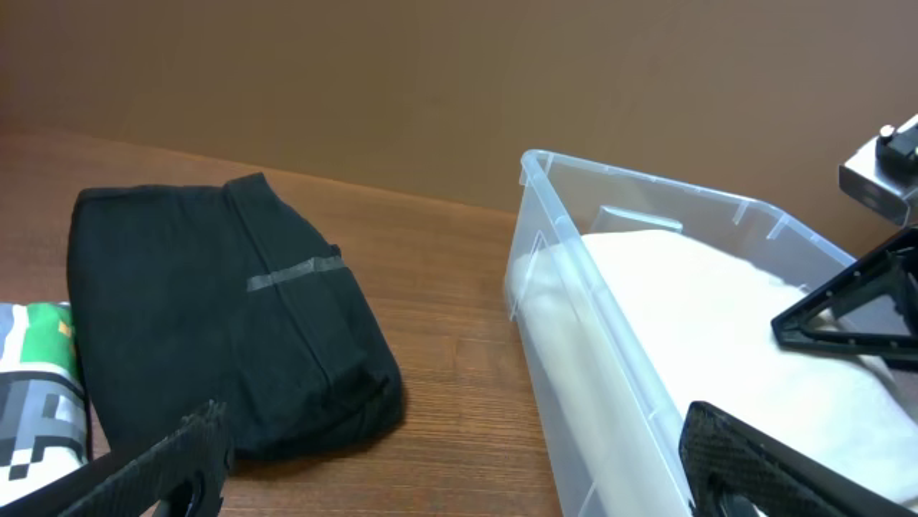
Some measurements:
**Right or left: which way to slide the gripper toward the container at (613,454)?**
Right.

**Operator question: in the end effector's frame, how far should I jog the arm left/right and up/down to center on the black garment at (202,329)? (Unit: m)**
Left by 0.15 m / down by 0.09 m.

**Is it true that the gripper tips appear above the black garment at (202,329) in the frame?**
No.

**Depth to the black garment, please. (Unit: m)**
0.28 m.

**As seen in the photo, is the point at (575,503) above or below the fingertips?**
Below.

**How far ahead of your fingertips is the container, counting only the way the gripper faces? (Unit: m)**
0.08 m.

